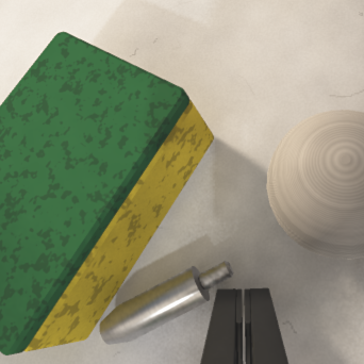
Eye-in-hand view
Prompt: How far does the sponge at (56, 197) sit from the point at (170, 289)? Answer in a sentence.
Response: The vector from the point at (170, 289) to the sponge at (56, 197) has a length of 0.044 m.

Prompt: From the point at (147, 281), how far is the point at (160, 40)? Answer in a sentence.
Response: The point at (160, 40) lies at a distance from the point at (147, 281) of about 0.101 m.

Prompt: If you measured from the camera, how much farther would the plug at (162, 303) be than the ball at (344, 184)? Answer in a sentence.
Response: Depth-wise, the plug at (162, 303) exceeds the ball at (344, 184) by 0.038 m.

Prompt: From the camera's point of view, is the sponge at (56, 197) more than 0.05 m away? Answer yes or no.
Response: Yes

